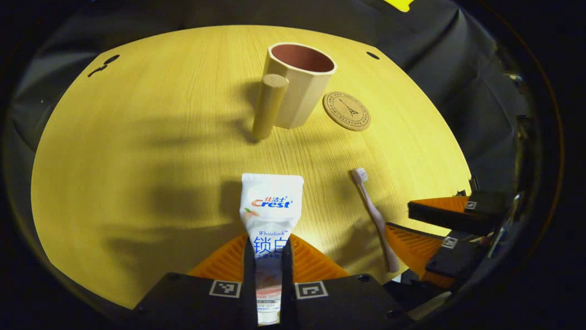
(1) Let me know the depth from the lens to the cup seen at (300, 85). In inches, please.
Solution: 6.2 inches
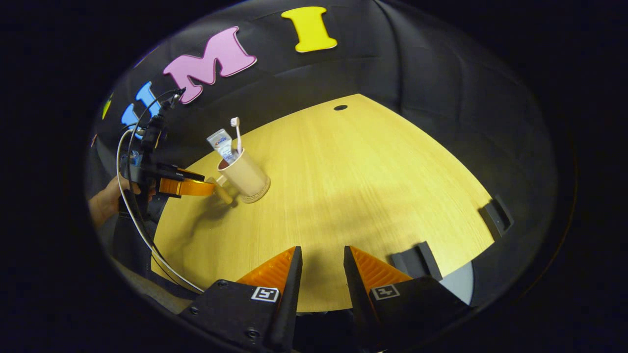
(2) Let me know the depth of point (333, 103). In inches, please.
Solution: 22.8 inches
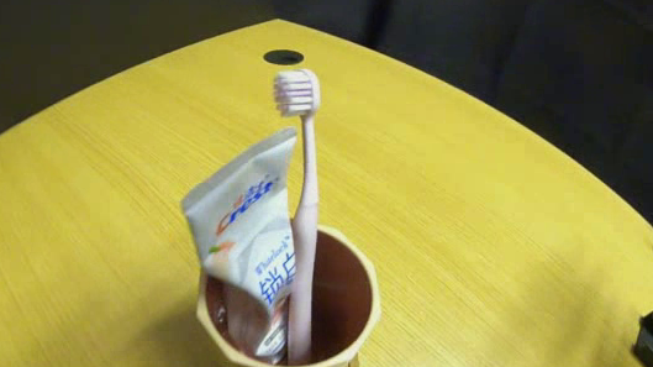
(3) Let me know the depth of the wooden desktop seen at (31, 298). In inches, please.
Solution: 8.9 inches
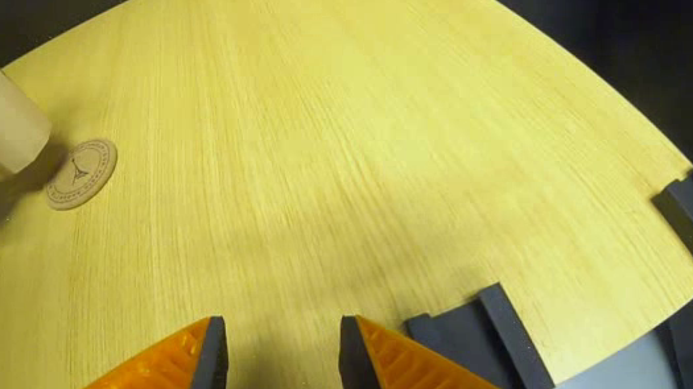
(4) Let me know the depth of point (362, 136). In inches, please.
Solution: 11.1 inches
